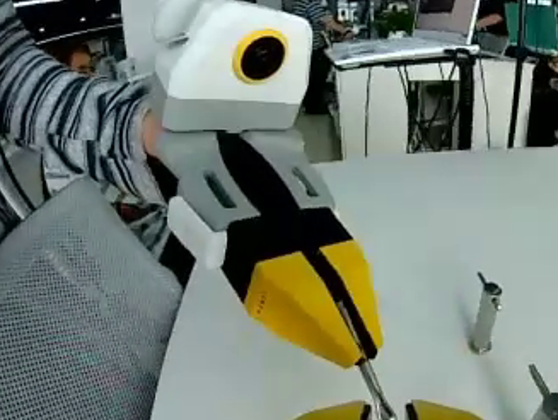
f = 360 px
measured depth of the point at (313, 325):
11.9cm
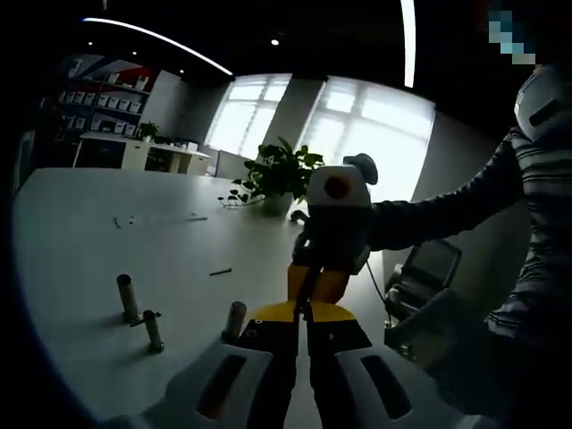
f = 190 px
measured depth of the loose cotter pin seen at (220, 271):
34.3cm
